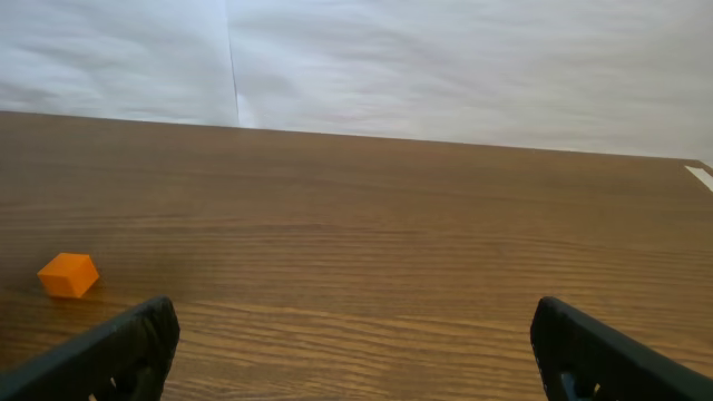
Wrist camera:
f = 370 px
<question>Report fingertip-to-orange cube range. Report lengths in meters. Reply in plain English.</question>
<answer>I'd put it at 0.311m.</answer>
